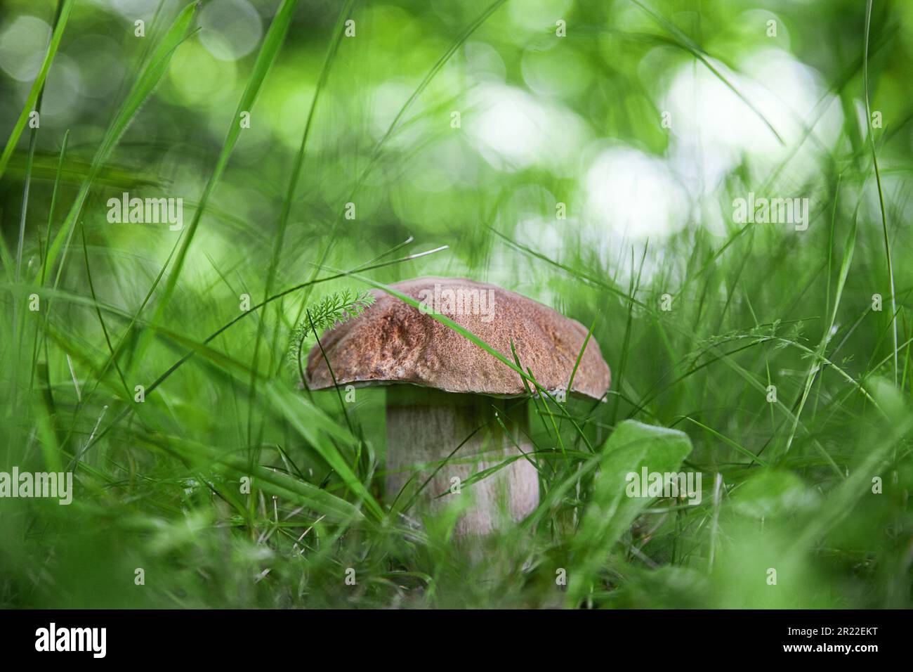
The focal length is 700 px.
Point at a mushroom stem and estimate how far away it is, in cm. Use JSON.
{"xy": [480, 450], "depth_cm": 26.6}
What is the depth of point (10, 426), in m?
0.214
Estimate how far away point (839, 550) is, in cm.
21.2
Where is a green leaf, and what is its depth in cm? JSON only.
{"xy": [615, 498], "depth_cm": 21.4}
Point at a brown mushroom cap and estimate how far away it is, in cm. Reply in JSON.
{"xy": [453, 354], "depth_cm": 24.0}
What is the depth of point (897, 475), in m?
0.215
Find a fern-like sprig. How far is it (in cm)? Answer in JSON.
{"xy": [325, 320], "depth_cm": 25.2}
